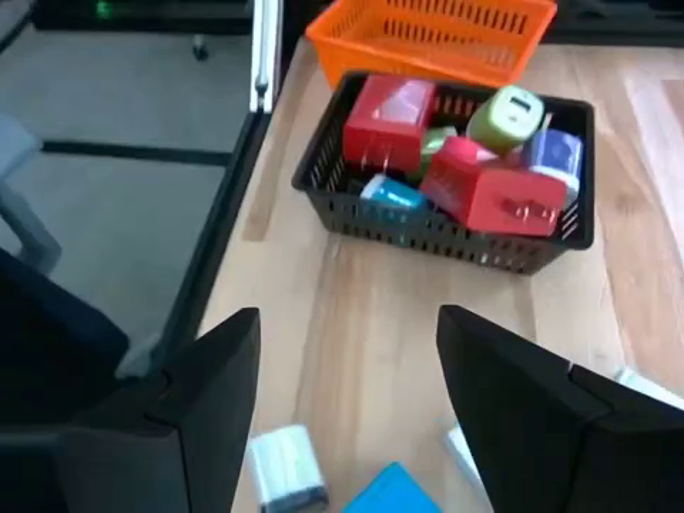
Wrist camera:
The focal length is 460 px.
Distance from camera to the spot at pixel 576,44 minus distance to the spot at pixel 191,295: what is it? Measure in centimeters.
Answer: roughly 13.1 cm
Distance from camera to the spot at pixel 364,23 minus distance to the black tray at 433,234: what is it? Measure in centimeters.
Answer: roughly 13.2 cm
Distance from camera to the spot at pixel 569,270 minus distance to the spot at pixel 572,416: what is it? Measure in centimeters.
Answer: roughly 21.9 cm
